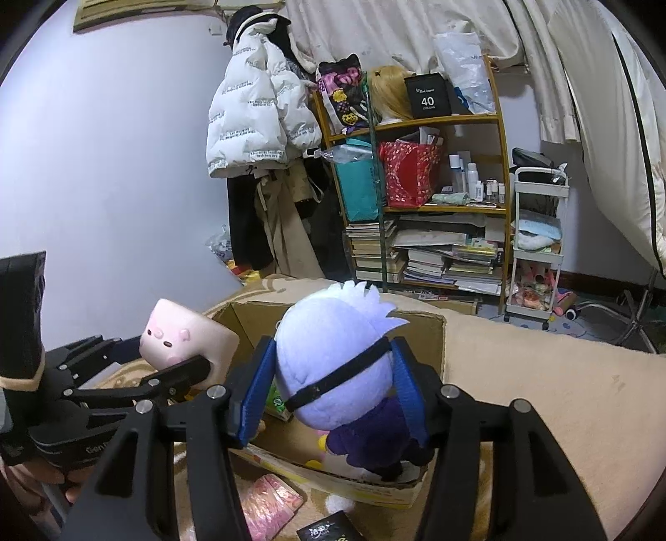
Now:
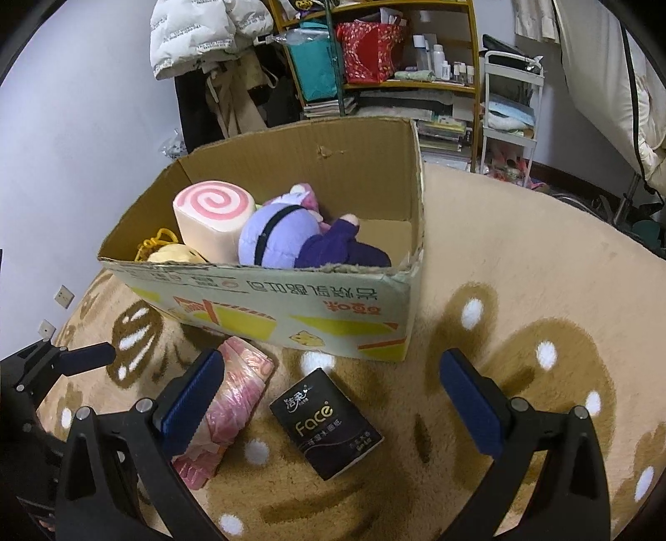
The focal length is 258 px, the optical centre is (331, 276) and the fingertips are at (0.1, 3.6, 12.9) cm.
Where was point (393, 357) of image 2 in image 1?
[400, 507]
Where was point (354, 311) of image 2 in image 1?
[373, 492]
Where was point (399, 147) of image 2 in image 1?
[428, 341]
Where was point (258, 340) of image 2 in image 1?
[291, 479]
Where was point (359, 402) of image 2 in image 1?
[369, 535]
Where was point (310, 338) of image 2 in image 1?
[336, 490]
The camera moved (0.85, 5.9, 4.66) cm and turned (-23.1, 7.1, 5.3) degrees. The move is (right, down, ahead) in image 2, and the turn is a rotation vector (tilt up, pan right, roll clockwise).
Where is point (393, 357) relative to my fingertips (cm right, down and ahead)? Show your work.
Same point in image 1: (400, 507)
Lens distortion: too large to triangulate
Depth by eye: about 16.0 cm
Right of the camera: about 4.1 cm
Down from the camera: about 5.4 cm
Offset = (right, down, depth) - fingertips = (4.1, 5.4, 16.0) - (0.1, 3.6, 12.9) = (4.0, 1.8, 3.1) cm
Is that point where the fingertips would close? no
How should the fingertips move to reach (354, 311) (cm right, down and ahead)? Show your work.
Same point in image 1: (373, 492)
Lens distortion: too large to triangulate
Depth by eye: about 11.1 cm
Right of the camera = (x - centre x) * depth / focal length = (354 - 331) * 11.1 / 258 = 1.0 cm
Down from the camera = (y - centre y) * depth / focal length = (311 - 276) * 11.1 / 258 = 1.5 cm
Offset = (right, down, depth) - fingertips = (1.0, 1.5, 11.1) - (0.1, 3.6, 12.9) = (0.9, -2.1, -1.8) cm
Is that point where the fingertips would close? no
